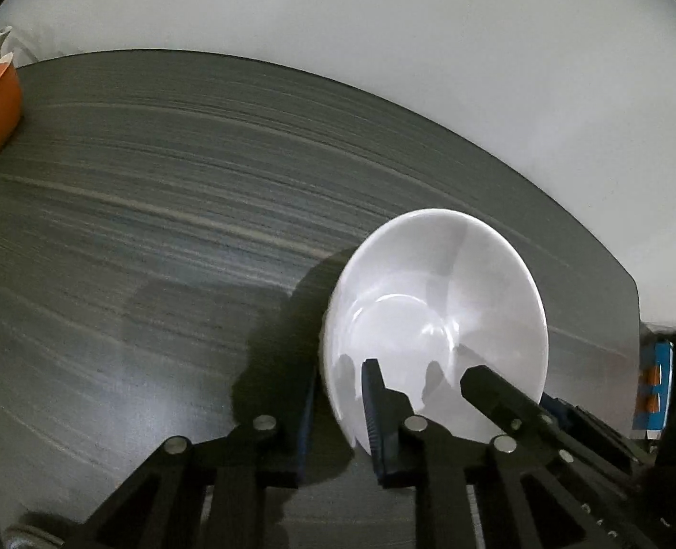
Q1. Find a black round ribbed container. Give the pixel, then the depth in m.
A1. not in this picture

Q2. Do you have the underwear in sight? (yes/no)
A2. no

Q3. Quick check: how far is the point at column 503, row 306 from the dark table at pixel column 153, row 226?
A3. about 0.19 meters

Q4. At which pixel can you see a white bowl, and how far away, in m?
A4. column 434, row 311, 0.15 meters

